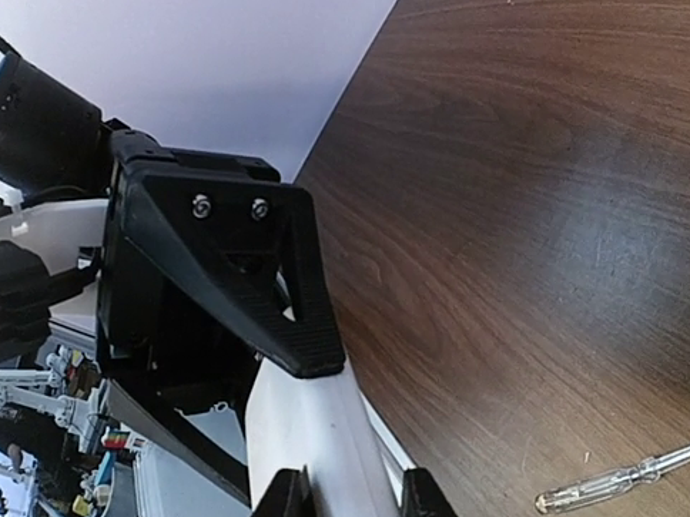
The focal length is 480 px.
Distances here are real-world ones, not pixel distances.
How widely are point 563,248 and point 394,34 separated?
45.4cm

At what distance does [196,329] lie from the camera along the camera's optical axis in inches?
7.17

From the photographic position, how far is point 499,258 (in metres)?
0.351

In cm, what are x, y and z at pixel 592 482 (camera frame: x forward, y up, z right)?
(23.0, -12.8, 13.9)

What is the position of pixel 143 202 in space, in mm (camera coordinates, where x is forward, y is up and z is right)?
(131, 16, -58)

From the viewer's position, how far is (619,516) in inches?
8.20

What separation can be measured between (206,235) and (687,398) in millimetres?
244

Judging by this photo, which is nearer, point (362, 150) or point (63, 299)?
point (63, 299)

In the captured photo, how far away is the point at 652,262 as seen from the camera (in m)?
0.247

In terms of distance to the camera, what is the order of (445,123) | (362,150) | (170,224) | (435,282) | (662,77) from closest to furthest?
(170,224)
(662,77)
(435,282)
(445,123)
(362,150)

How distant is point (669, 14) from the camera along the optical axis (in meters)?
0.274

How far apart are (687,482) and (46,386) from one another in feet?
4.889

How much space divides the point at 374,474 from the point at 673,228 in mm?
250

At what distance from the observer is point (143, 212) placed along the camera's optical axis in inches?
5.19

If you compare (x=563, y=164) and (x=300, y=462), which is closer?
(x=300, y=462)

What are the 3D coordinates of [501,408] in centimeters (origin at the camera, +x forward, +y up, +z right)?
(30.2, -10.1, 10.4)

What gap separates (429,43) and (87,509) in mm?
2013

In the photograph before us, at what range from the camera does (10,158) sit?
17.3 centimetres

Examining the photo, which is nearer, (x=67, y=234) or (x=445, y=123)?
(x=67, y=234)

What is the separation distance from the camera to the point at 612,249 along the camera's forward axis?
274mm

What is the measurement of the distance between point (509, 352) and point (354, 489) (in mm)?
255

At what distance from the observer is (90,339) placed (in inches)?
29.09

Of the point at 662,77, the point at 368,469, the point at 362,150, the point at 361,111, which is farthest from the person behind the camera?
the point at 361,111
